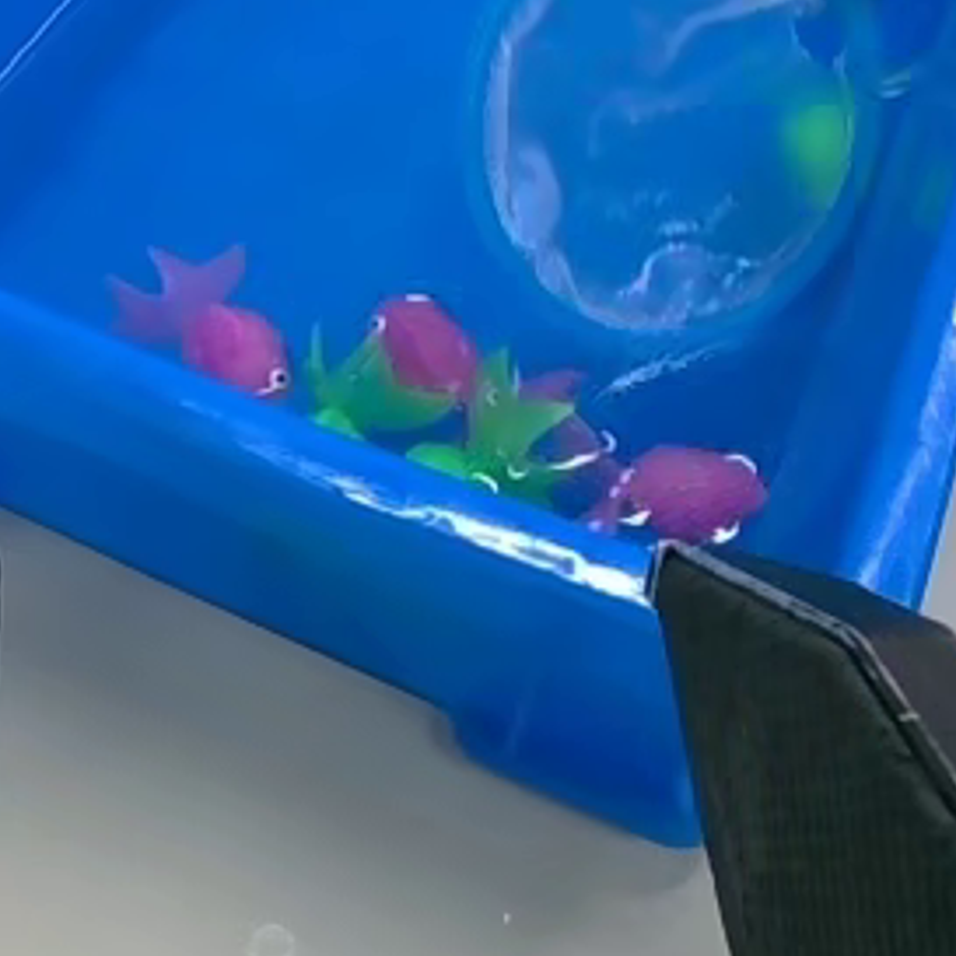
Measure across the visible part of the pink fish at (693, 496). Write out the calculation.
True span ≈ 2.6 cm
Edges: (613, 483), (758, 507)
Span in the image = √((758 − 613)² + (507 − 483)²) = 147 px
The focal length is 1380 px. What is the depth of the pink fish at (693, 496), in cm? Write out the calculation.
Depth = focal length × true span ÷ span in the image = 1380 × 2.6 ÷ 147 = 24.4 cm
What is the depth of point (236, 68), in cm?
29.3
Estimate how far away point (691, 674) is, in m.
0.091
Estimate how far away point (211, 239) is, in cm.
27.0
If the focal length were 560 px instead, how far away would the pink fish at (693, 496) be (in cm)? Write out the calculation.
Depth = focal length × true span ÷ span in the image = 560 × 2.6 ÷ 147 = 9.9 cm
